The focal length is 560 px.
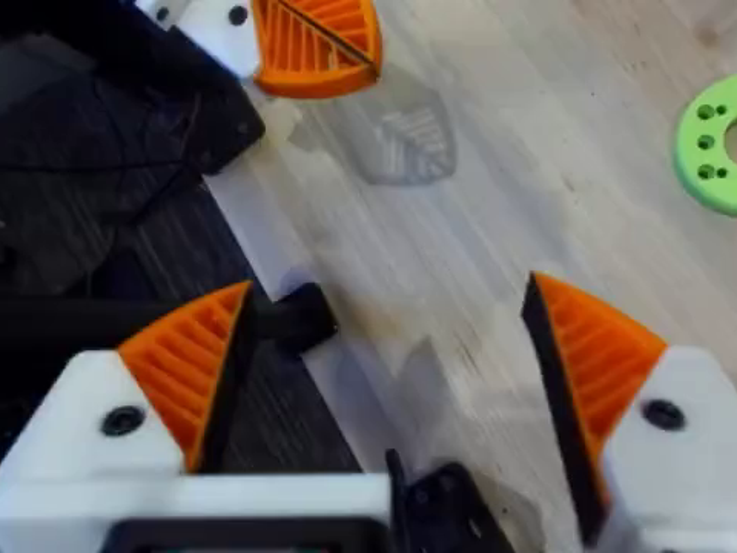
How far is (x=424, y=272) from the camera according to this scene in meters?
0.415

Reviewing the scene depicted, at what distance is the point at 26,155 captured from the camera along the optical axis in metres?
1.606

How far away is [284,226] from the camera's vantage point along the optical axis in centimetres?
45.5

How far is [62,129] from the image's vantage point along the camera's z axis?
1.576 metres

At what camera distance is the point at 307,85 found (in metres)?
0.273

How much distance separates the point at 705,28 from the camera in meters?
0.370

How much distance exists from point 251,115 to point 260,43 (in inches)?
7.72

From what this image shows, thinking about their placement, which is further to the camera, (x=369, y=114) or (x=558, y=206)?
(x=369, y=114)

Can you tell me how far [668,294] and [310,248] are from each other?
0.258m

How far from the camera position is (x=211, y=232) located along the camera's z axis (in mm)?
1394

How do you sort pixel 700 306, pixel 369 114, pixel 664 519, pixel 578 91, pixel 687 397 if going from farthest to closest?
1. pixel 369 114
2. pixel 578 91
3. pixel 700 306
4. pixel 687 397
5. pixel 664 519

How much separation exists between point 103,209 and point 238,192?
3.933ft

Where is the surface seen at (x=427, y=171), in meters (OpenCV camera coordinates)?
(0.045, -0.080, 0.422)

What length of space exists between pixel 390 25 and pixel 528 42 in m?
0.110

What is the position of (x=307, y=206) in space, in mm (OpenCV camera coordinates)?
(-48, -56, 450)

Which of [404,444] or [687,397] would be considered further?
[404,444]

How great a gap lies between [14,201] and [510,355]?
1.657m

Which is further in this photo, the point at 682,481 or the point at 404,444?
the point at 404,444

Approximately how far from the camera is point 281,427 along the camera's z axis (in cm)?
128.0

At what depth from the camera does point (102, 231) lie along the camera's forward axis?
1.501 metres

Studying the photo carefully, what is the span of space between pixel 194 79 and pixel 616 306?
369 mm

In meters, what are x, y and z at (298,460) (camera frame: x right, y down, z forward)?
(-0.156, 0.411, 1.266)

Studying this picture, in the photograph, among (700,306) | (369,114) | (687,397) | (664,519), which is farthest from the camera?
(369,114)
